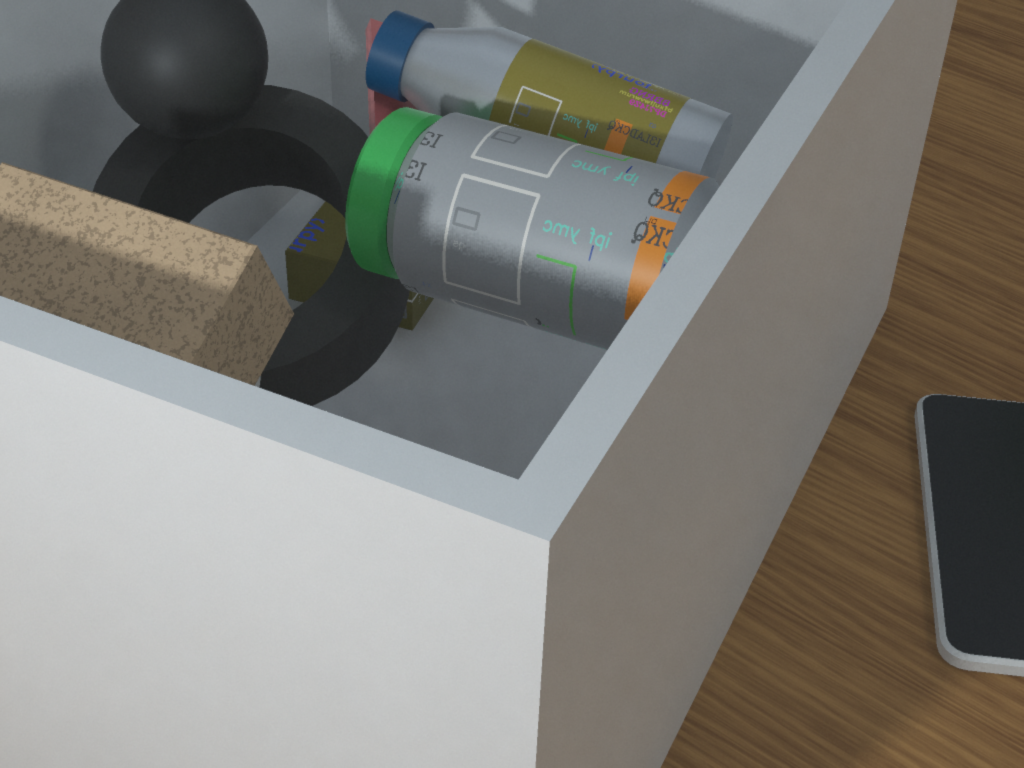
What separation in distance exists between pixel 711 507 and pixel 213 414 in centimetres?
18.6

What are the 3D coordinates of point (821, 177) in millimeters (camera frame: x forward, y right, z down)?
(488, 94, -62)

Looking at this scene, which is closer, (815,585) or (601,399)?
(601,399)

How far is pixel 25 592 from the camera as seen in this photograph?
1.436 ft

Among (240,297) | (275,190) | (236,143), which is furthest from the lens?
(275,190)

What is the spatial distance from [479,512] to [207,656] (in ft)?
0.381

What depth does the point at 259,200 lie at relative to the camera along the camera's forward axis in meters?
0.769

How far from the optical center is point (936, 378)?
713mm

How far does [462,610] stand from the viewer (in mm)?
357

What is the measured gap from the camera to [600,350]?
716mm

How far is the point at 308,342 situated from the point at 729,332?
176mm

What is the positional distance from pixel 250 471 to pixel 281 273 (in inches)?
15.77

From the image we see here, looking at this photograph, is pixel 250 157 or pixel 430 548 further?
pixel 250 157

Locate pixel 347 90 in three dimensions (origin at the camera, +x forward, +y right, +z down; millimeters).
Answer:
(797, -81, -145)

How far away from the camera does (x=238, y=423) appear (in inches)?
13.94

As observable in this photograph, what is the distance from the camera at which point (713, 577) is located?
1.748 ft

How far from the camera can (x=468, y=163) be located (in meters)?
0.505
